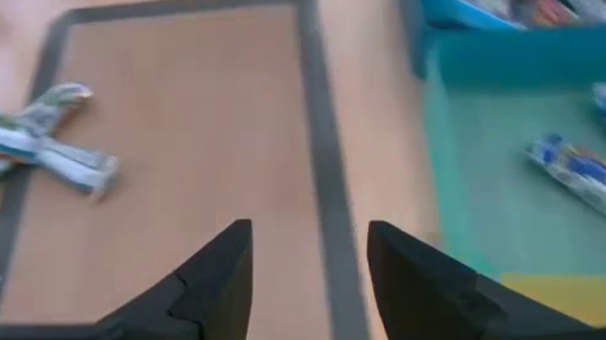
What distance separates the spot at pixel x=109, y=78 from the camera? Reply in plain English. The image puts the spot at pixel x=109, y=78 at a depth of 39.6 cm.
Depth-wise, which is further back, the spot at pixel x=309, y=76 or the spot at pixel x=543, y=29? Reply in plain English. Between the spot at pixel x=543, y=29 and the spot at pixel x=309, y=76, the one that lies farther from the camera is the spot at pixel x=309, y=76.
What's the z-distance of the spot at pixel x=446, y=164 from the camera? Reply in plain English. In camera coordinates, the spot at pixel x=446, y=164 has a depth of 30.3 cm.
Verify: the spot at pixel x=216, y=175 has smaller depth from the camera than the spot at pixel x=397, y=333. no
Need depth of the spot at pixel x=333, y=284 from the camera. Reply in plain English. In camera coordinates, the spot at pixel x=333, y=284 has a depth of 29.9 cm.
